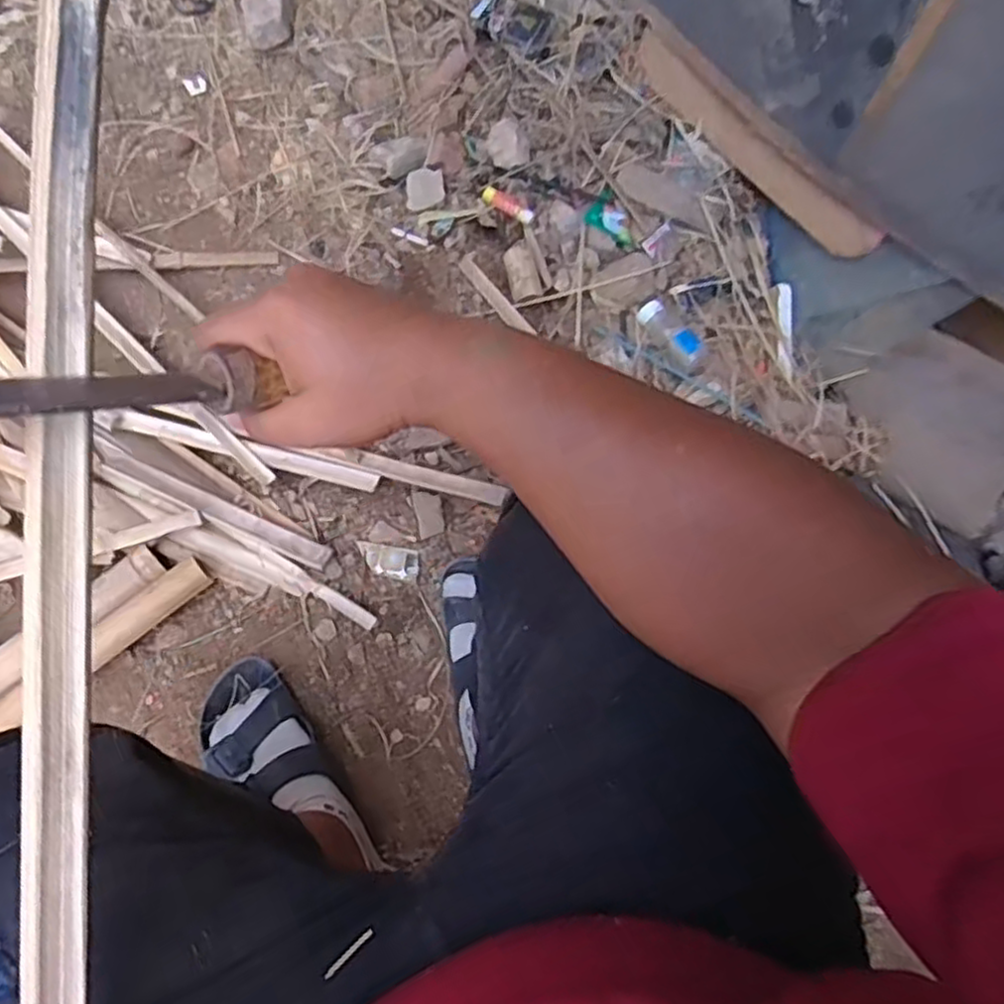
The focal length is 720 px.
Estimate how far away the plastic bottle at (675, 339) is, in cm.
85.5
